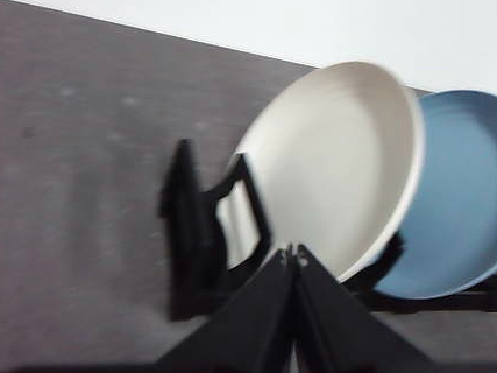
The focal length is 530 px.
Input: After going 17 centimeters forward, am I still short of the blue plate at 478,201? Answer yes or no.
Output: yes
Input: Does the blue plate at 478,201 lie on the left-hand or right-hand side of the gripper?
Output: right
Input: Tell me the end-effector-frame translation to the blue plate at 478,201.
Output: right: 15.9 centimeters, then down: 12.5 centimeters, then forward: 30.8 centimeters
